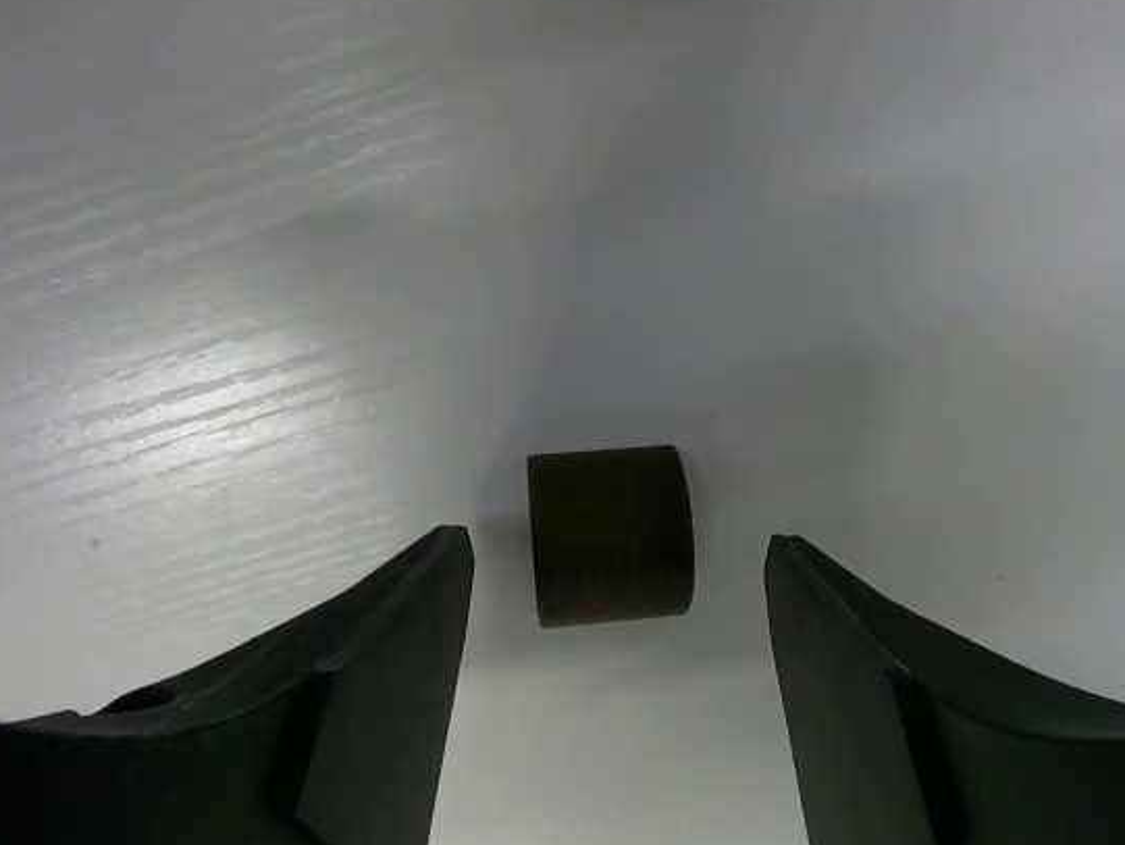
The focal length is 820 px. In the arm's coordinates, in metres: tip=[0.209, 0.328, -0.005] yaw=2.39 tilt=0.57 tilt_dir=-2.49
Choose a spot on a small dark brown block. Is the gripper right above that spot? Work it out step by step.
Small dark brown block: at (612, 513)
Where the gripper would land: (607, 555)
Offset right in the image ≈ 0.001 m
Offset up in the image ≈ 0.008 m
Image right, in the arm's axes = (cos(yaw), sin(yaw)) = (cos(2.39), sin(2.39)) = (-0.731, 0.683)
Image up, in the arm's axes = (-sin(yaw), cos(yaw)) = (-0.683, -0.731)
Move = offset right × image right + offset up × image up = 0.001 × (-0.731, 0.683) + 0.008 × (-0.683, -0.731) = (-0.006, -0.005) m
Goal = tip + move = (0.209, 0.328) + (-0.006, -0.005) = (0.203, 0.323) m
Length of the move = √((-0.006)² + (-0.005)²) = 0.008 m
Lined up (within 0.02 m)? 0.008 < 0.02, so yes
